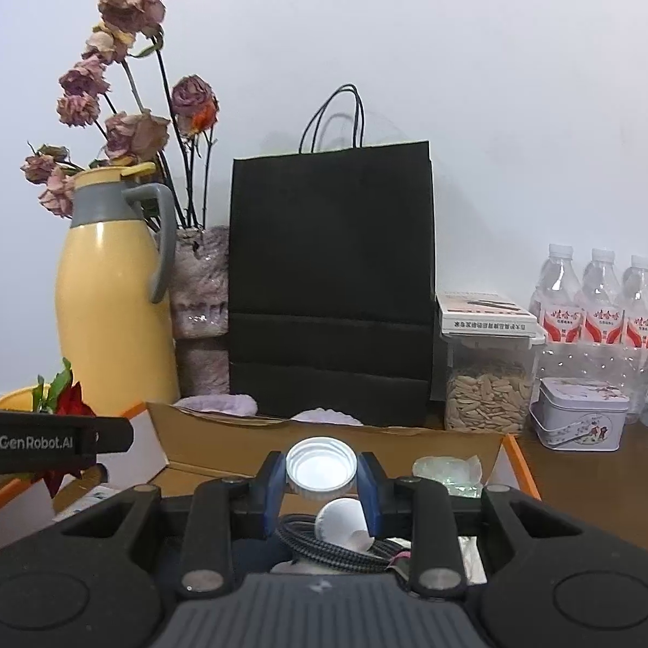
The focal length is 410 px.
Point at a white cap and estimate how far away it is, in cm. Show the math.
Position in the image: (322, 467)
Opposite edges: (321, 436), (321, 500)
Size in the image = 500 - 436 = 64 px
Actual size: about 2.3 cm
Distance = focal length * actual size / size in the image = 410 * 2.3 / 64 = 14.7 cm
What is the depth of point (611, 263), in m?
0.412
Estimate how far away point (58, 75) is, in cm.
61.5
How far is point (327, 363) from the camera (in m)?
0.481
